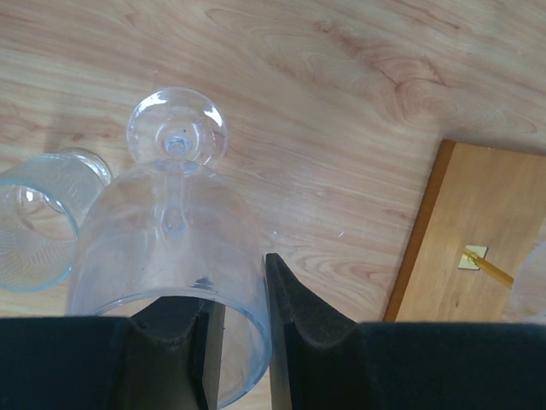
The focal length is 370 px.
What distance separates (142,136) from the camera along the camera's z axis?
10.67 inches

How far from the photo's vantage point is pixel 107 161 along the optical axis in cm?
29.3

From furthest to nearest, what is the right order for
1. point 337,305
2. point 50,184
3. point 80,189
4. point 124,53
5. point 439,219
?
point 337,305
point 439,219
point 124,53
point 80,189
point 50,184

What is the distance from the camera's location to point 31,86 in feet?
0.866

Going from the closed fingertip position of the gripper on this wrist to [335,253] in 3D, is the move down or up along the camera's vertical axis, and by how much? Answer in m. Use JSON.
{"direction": "down", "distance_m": 0.027}

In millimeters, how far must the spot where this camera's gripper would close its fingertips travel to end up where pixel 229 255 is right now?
32

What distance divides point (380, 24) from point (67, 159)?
257mm

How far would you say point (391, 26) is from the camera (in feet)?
0.990

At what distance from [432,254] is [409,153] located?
0.326 ft

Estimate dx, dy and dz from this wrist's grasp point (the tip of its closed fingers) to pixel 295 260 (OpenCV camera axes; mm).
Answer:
(33, 33, 209)

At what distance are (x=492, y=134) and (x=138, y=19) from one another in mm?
322

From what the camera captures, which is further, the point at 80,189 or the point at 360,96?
the point at 360,96

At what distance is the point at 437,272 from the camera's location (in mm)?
370

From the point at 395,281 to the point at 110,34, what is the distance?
0.344m

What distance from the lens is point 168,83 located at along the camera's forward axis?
28.2 cm

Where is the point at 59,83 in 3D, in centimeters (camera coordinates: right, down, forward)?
(-16.2, -9.2, 26.7)

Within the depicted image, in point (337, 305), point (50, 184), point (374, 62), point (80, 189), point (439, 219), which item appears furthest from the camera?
point (337, 305)

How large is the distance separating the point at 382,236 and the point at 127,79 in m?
0.269

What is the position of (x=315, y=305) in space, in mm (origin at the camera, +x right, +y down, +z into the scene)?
(10, 24, 88)

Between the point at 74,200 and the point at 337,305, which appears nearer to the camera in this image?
the point at 74,200

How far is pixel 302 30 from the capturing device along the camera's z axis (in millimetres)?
290

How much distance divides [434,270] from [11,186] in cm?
36.1

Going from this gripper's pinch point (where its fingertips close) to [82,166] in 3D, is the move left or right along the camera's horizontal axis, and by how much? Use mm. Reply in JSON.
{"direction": "left", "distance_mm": 117}

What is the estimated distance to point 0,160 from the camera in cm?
27.6

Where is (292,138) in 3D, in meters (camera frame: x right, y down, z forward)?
(0.016, -0.056, 0.317)

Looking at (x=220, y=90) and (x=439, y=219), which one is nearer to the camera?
(x=220, y=90)

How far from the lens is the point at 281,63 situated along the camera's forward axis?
295 mm
